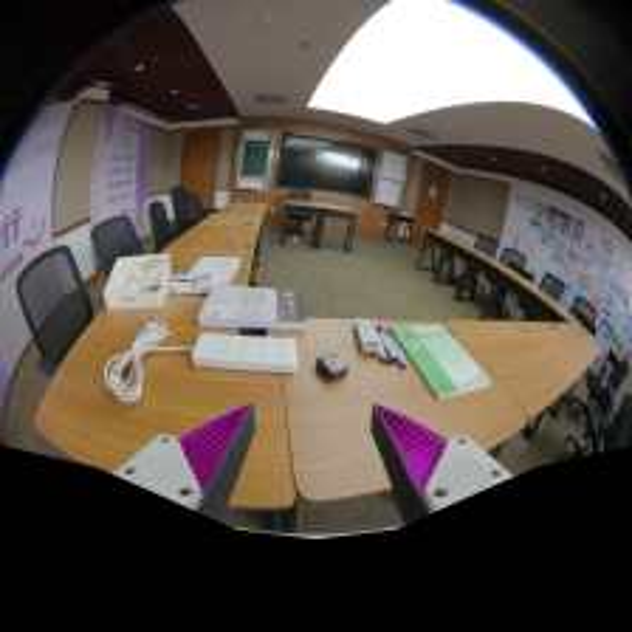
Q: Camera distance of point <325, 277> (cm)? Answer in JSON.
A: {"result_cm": 298.9}
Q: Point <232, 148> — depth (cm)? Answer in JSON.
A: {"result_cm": 438.9}
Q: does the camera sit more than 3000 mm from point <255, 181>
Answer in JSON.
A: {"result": true}
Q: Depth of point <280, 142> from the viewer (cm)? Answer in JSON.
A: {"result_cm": 443.1}
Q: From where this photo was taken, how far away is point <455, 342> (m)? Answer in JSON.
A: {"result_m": 0.663}
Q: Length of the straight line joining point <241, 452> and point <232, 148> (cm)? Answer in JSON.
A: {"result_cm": 603.8}
